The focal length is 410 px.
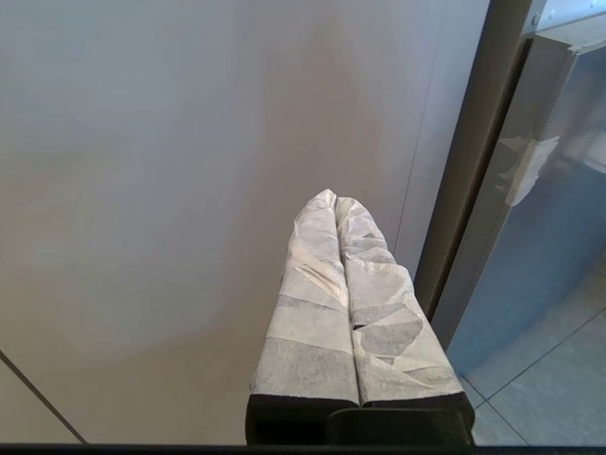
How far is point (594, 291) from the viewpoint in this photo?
3.809 feet

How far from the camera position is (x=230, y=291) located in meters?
0.441

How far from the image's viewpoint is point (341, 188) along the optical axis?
446 mm

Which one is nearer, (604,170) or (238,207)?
(238,207)

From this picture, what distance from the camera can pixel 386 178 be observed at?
1.591 ft

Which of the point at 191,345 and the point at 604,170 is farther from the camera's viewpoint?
the point at 604,170

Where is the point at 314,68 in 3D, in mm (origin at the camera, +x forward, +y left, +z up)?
(339, -9, 131)

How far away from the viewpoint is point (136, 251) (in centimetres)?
34.5

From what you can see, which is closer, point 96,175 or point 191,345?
point 96,175

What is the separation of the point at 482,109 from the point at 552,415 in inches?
30.48

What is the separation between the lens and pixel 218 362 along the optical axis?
0.508 m

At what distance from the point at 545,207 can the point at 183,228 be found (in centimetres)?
51.0

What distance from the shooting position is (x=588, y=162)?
57.7cm

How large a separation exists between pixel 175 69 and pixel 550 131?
1.330 ft

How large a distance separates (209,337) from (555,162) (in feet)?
1.554

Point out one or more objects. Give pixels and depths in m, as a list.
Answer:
- beige cabinet door [147, 157]: 0.303 m

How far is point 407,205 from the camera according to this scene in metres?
0.545

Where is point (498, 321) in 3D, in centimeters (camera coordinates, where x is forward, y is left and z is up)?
(83.3, -39.8, -19.1)
